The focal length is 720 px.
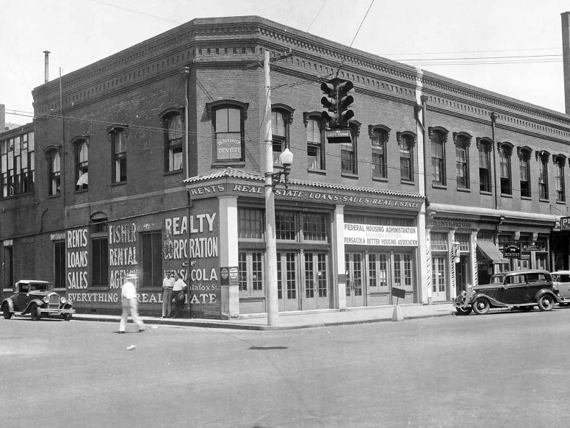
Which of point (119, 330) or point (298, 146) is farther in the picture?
point (298, 146)

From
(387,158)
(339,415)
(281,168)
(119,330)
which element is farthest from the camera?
(387,158)

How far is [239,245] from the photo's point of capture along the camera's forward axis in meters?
25.6

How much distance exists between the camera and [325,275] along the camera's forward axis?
29165 millimetres

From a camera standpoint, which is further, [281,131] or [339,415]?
[281,131]

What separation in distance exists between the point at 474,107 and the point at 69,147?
2011 centimetres

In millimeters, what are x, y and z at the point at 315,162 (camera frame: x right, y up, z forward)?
(1218, 2045, 28740)

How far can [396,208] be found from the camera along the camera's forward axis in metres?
31.8

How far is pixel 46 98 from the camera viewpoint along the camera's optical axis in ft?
111

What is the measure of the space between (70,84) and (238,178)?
37.7 feet

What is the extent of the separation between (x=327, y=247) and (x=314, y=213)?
60.3 inches

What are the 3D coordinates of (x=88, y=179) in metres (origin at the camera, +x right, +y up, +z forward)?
(-8.59, 1.49, 31.23)

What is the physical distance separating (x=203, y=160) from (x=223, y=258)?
3653 millimetres

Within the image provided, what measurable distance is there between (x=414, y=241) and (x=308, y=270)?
263 inches

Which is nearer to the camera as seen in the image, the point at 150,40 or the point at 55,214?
the point at 150,40

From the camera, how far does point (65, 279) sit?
107 ft

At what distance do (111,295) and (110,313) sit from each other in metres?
0.73

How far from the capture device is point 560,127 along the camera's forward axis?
4310 centimetres

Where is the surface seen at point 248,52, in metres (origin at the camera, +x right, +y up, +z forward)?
(-1.33, 5.90, 26.13)

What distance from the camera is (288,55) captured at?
21.0 m

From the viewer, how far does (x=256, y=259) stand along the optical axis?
26343mm

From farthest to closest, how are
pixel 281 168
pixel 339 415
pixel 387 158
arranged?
pixel 387 158
pixel 281 168
pixel 339 415

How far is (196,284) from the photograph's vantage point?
25.9m
